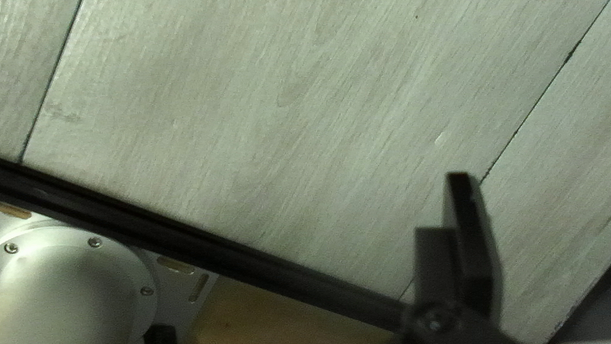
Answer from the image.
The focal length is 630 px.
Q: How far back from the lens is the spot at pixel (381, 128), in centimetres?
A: 46.5 cm
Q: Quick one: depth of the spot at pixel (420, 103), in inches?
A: 18.0 in
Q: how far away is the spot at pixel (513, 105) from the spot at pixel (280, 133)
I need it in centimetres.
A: 17.3 cm
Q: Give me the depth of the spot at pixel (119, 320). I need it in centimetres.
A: 44.1 cm
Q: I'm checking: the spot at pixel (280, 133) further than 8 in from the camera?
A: yep
